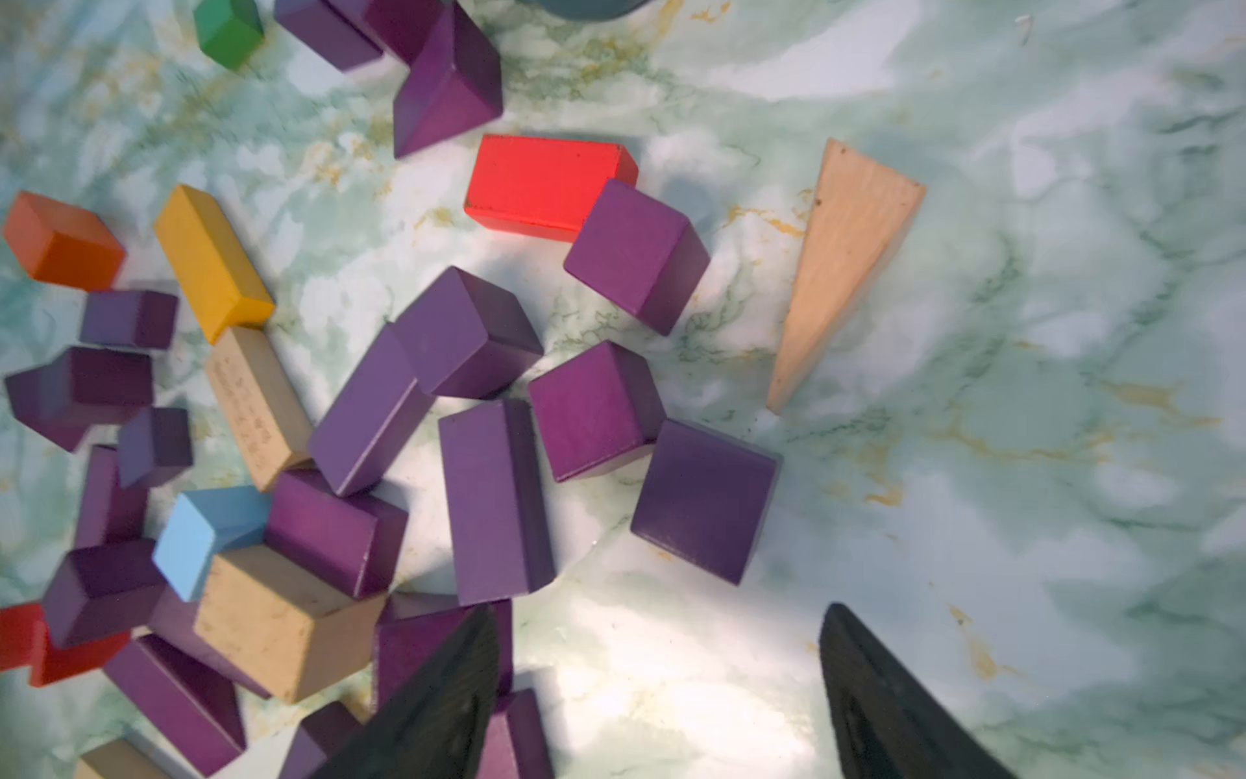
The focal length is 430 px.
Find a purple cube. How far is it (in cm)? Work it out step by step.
Position in the image: (638, 255)
Endpoints: (584, 225), (695, 286)
Apparent span = √((695 − 584)² + (286 − 225)²) = 127 px
Physical span ≈ 3.8 cm
Distance from the camera = focal length × physical span ÷ apparent span = 430 × 3.8 ÷ 127 = 12.9 cm
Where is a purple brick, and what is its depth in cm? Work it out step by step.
Position in the image: (378, 409)
Endpoints: (339, 393), (409, 439)
Apparent span = √((409 − 339)² + (439 − 393)²) = 84 px
Physical span ≈ 3.2 cm
Distance from the camera = focal length × physical span ÷ apparent span = 430 × 3.2 ÷ 84 = 16.4 cm
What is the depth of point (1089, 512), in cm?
10.7
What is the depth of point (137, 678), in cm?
17.9
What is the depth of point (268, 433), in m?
0.182
